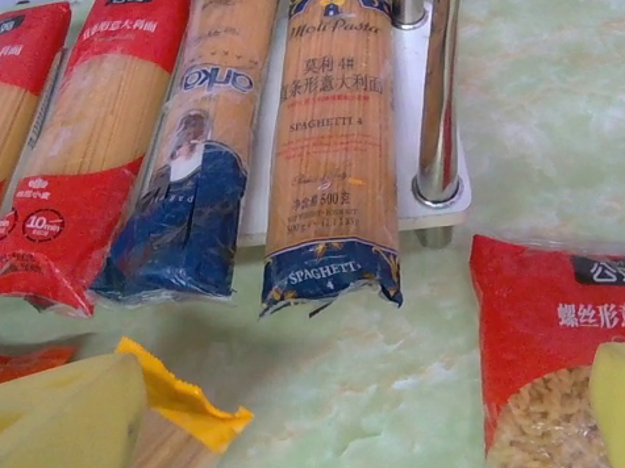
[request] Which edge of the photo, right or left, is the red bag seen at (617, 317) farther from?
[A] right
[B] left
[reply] [B]
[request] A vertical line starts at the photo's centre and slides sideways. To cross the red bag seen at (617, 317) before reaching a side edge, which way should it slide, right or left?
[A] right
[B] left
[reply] [A]
